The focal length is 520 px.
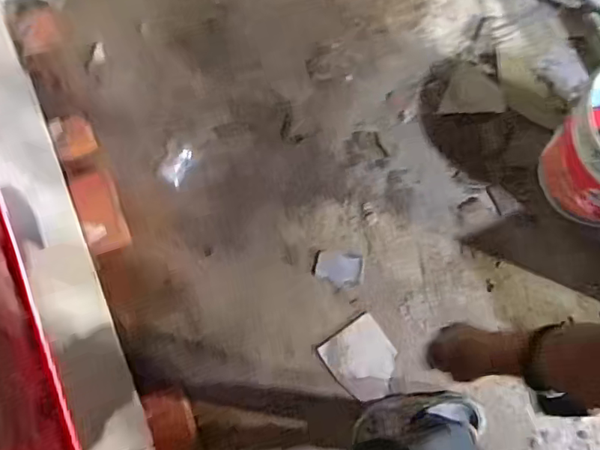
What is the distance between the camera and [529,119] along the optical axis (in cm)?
134.5

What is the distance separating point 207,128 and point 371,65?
490 mm

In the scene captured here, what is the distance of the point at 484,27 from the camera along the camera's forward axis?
4.839ft

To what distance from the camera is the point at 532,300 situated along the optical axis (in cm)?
122.2

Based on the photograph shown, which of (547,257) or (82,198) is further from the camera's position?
(82,198)

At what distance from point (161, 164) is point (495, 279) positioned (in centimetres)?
94.7

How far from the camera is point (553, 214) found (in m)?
1.282

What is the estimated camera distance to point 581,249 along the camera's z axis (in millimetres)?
1255

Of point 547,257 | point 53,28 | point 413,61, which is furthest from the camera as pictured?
point 53,28

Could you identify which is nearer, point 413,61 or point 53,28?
point 413,61

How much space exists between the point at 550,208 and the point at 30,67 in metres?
1.552

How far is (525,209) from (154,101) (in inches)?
42.05

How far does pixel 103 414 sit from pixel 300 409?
1.394 feet

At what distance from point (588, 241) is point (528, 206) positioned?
0.580ft

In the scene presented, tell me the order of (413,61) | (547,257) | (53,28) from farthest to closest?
(53,28) > (413,61) > (547,257)

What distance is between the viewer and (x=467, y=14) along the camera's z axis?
148.4cm

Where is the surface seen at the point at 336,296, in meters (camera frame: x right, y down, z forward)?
(0.099, 0.175, 1.293)

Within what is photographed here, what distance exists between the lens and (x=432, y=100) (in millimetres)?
1409

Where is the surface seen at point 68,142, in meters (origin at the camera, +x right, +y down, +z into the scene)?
(-0.600, -0.224, 1.512)

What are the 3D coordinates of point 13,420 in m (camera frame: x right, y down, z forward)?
(-0.404, 0.282, 0.852)

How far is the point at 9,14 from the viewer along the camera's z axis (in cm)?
167.8

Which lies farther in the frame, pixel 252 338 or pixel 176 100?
pixel 176 100

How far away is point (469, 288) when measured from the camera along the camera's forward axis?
1245 millimetres
